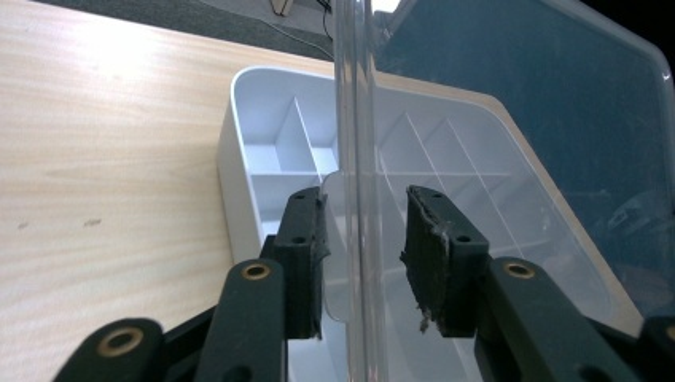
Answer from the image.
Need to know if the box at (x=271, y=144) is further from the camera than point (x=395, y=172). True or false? true
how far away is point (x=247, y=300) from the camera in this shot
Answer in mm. 60 mm
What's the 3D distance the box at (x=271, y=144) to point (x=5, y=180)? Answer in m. 0.179 m
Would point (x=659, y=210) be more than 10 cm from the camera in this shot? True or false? true
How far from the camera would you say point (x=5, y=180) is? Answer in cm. 20.7 cm
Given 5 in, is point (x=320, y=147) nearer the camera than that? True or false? false
